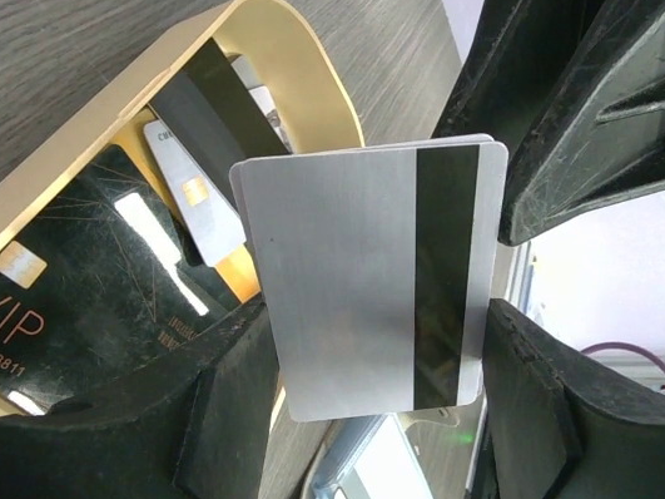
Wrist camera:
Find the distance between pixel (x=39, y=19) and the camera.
17.6 cm, roughly.
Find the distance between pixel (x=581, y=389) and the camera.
7.5 cm, roughly.
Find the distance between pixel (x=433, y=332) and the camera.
13.3 cm, roughly.
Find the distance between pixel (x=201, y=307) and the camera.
19.7 cm, roughly.
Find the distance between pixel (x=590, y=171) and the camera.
12.9 cm, roughly.
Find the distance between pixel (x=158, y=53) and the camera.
18.0 cm, roughly.
